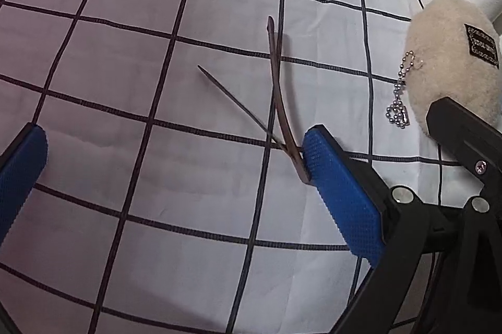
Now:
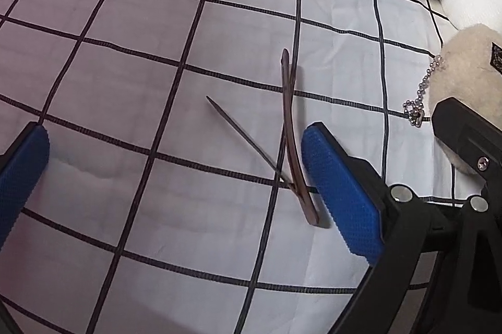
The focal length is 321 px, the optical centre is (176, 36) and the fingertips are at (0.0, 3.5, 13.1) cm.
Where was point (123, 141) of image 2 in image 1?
[122, 111]
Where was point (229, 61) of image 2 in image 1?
[218, 32]
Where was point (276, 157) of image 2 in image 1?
[267, 119]
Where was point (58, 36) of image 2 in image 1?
[55, 16]
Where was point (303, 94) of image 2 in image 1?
[290, 59]
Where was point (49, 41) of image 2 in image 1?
[46, 21]
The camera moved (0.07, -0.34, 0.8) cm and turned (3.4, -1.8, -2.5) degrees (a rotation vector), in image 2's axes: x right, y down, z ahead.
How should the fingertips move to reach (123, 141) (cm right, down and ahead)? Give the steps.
In image 1: (122, 111)
Lens distortion: too large to triangulate
Depth by eye ≈ 11.4 cm
Right of the camera ≈ -1.9 cm
Down from the camera ≈ 3.9 cm
Offset = (right, down, depth) - fingertips = (-1.9, 3.9, 11.4) - (0.0, 3.5, 13.1) = (-1.9, 0.4, -1.7) cm
Between the fingers? yes
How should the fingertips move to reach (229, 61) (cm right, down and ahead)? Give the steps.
In image 1: (218, 32)
Lens distortion: small
Without the rotation = (218, 32) rotated by (-3.4, 1.8, 2.5) degrees = (228, 53)
Shift in y = 53 - 61 = -8 px, too small to triangulate
Depth by eye ≈ 13.5 cm
Right of the camera = (x - centre x) · depth / focal length = (229 - 176) · 13.5 / 321 = 2.2 cm
Down from the camera = (y - centre y) · depth / focal length = (61 - 36) · 13.5 / 321 = 1.1 cm
Offset = (right, down, depth) - fingertips = (2.2, 1.1, 13.5) - (0.0, 3.5, 13.1) = (2.2, -2.4, 0.4) cm
Between the fingers? no
